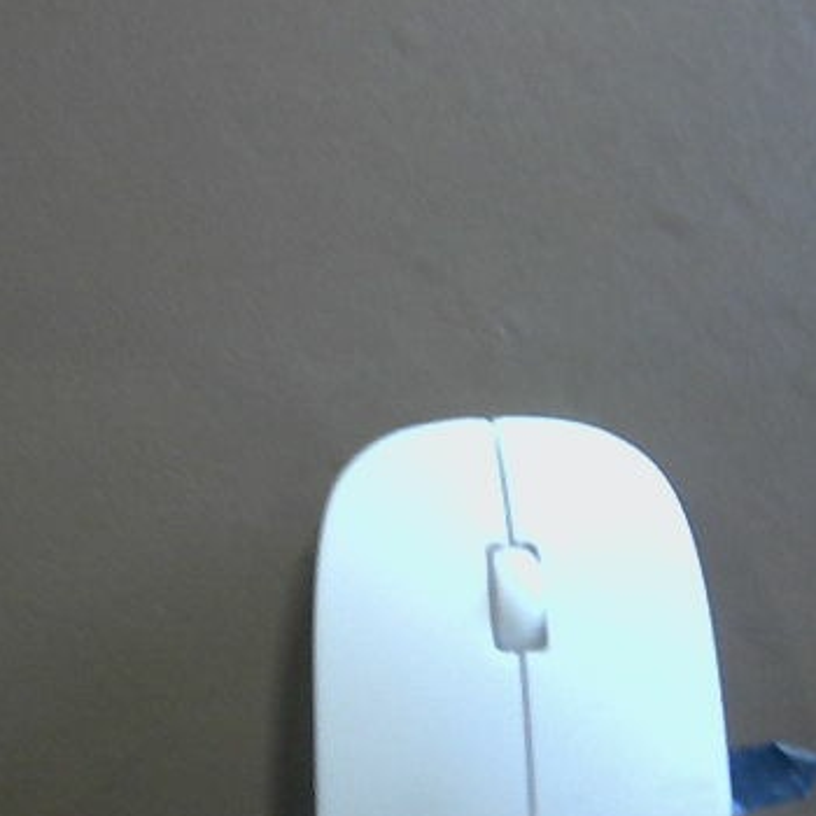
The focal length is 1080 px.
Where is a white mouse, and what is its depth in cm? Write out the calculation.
Pixel: (528, 791)
Opposite edges: (315, 708), (721, 708)
Size in pixels = 721 - 315 = 406 px
Physical size ≈ 5.5 cm
Distance from the camera = focal length × physical size / size in pixels = 1080 × 5.5 / 406 = 14.6 cm
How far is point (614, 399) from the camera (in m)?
0.173
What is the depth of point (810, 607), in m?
0.171
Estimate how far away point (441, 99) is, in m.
0.175
